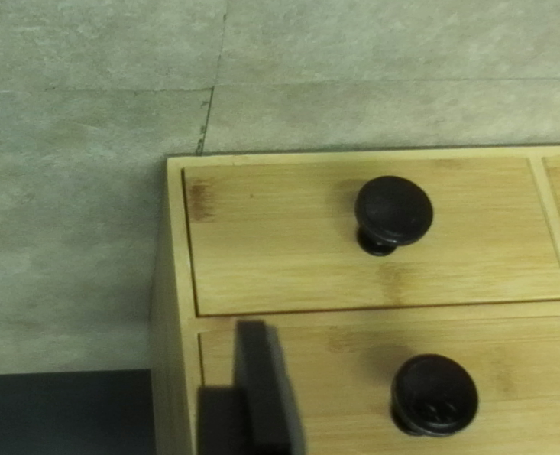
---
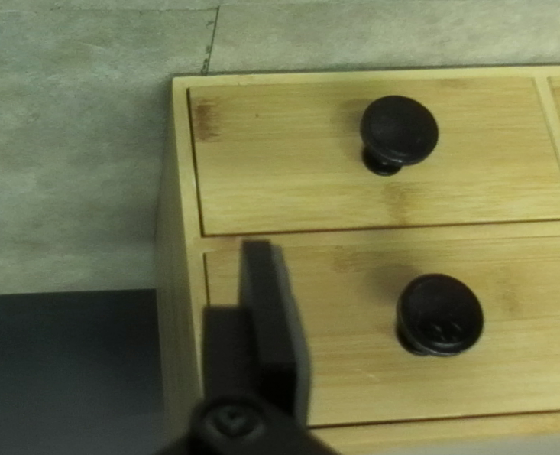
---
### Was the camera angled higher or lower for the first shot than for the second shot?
higher

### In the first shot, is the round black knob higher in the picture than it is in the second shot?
no

